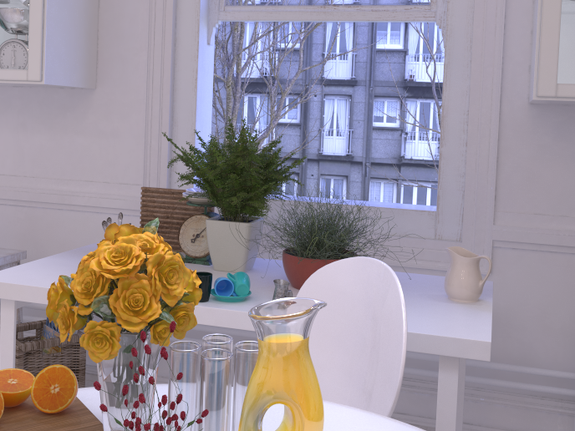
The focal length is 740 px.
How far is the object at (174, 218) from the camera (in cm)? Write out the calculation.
Edge pixels: (142, 187), (180, 251)
Real size ≈ 28.4 cm
Size in the image = √((180 − 142)² + (251 − 187)²) = 74 px
Distance = focal length × real size / size in the image = 740 × 28.4 / 74 = 284.0 cm
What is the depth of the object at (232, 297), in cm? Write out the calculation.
Edge pixels: (211, 293), (249, 295)
Real size ≈ 11.1 cm
Size in the image = √((249 − 211)² + (295 − 293)²) = 38 px
Distance = focal length × real size / size in the image = 740 × 11.1 / 38 = 216.2 cm
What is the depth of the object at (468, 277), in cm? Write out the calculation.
Edge pixels: (462, 247), (462, 302)
Real size ≈ 16.5 cm
Size in the image = 302 − 247 = 55 px
Distance = focal length × real size / size in the image = 740 × 16.5 / 55 = 222.0 cm
